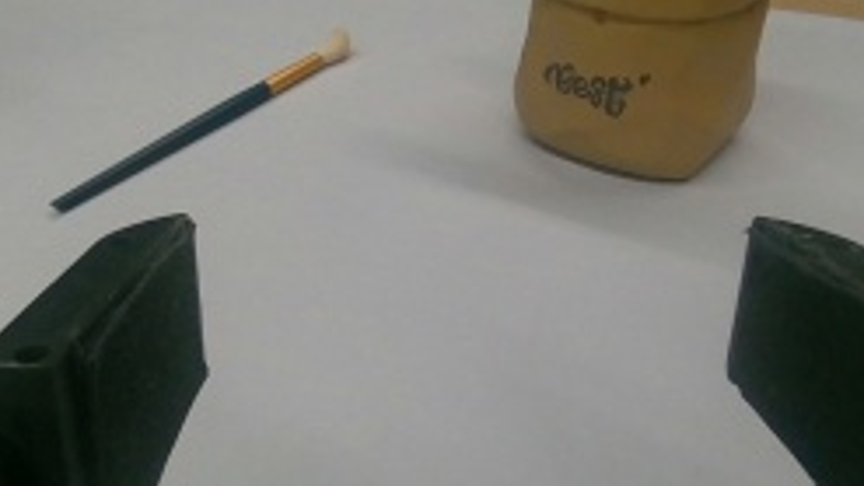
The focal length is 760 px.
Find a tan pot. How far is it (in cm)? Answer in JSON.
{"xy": [634, 71], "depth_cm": 23.9}
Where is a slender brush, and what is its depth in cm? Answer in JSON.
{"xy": [334, 50], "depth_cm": 36.4}
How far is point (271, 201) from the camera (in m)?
0.274
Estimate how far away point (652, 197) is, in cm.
25.6
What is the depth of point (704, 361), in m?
0.195
